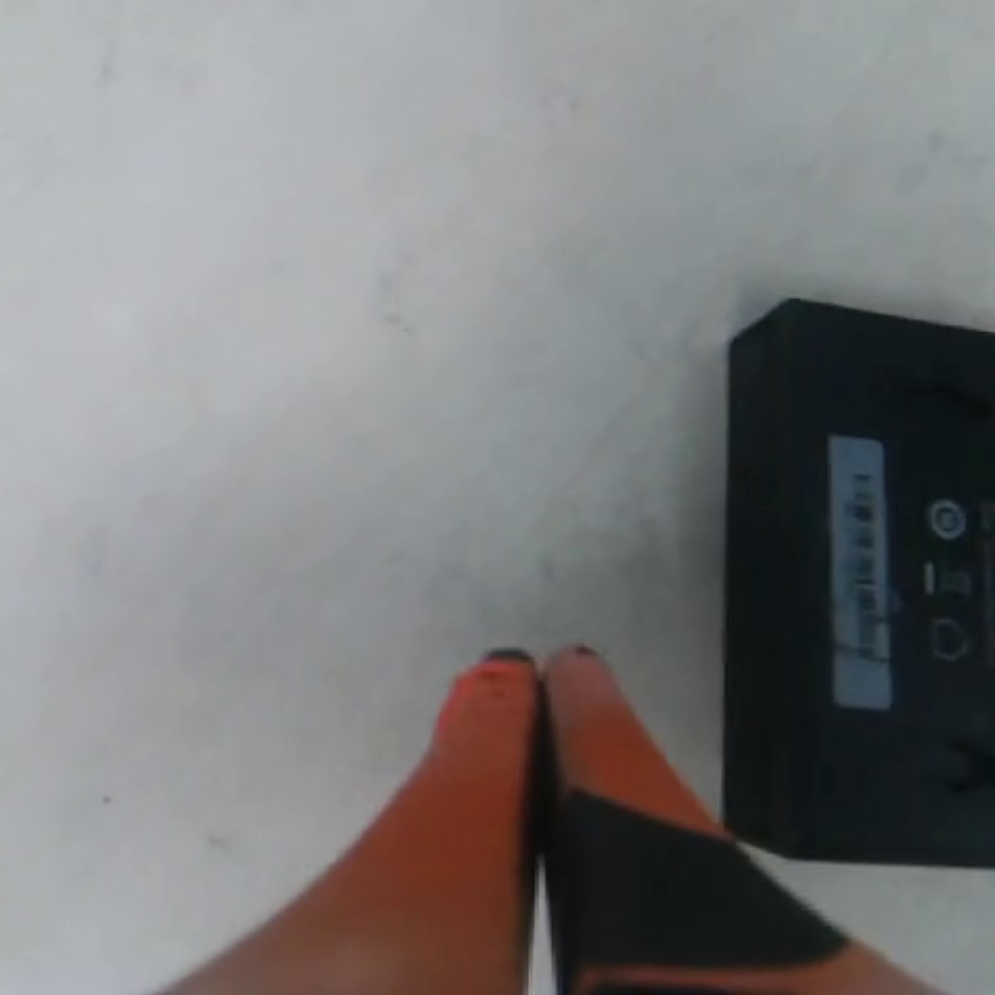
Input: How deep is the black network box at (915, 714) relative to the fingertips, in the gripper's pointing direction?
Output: Approximately 0.8 in.
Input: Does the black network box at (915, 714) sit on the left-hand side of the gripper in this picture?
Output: Nope.
